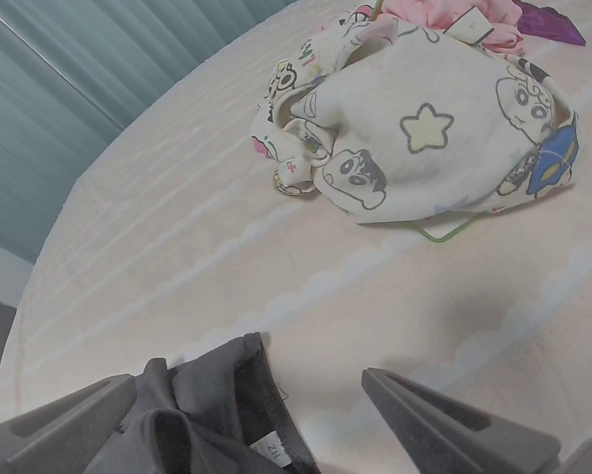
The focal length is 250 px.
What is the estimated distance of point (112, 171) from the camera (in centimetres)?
59.2

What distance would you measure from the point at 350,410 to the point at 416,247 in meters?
0.099

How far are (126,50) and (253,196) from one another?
1.437 meters

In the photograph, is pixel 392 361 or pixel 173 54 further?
pixel 173 54

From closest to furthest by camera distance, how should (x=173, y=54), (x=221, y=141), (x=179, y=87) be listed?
1. (x=221, y=141)
2. (x=179, y=87)
3. (x=173, y=54)

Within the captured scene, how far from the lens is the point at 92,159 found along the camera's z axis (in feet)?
4.026

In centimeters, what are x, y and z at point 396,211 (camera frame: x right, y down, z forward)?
(5.5, -1.4, 13.6)

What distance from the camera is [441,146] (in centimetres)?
10.5

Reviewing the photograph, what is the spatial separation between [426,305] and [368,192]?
70 mm

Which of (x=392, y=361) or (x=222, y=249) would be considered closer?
(x=392, y=361)

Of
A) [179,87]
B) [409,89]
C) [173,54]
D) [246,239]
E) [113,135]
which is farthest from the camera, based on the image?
[113,135]

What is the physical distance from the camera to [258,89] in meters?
0.385

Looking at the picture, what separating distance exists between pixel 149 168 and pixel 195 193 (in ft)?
0.751

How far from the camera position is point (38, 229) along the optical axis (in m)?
1.316

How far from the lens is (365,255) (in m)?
0.158

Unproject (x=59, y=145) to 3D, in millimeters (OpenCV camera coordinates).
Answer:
(-1433, -616, 1066)

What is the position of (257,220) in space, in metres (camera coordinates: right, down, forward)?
(-0.033, -0.014, 0.215)

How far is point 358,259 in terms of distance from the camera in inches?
6.24

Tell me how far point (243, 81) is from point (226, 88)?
0.048 metres

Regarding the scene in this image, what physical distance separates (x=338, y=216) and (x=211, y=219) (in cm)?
13.2

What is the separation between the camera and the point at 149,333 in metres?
0.193

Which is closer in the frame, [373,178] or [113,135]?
[373,178]

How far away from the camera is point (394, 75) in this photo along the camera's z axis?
0.105 meters
